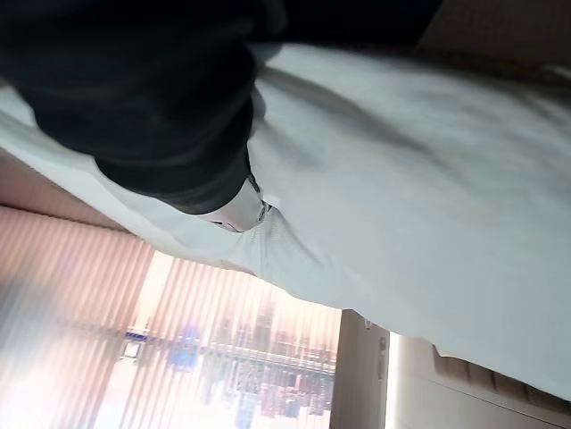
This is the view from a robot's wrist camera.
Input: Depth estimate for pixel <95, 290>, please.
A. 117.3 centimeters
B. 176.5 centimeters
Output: B.
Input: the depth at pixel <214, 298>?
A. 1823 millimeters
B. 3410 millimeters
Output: A.
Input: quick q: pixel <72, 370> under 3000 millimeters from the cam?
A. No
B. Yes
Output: B.
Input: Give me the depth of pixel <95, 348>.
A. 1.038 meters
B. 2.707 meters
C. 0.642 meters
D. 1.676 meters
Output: D.
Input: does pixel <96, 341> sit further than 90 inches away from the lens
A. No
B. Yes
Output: A.
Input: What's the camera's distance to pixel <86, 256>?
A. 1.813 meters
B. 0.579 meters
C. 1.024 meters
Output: A.
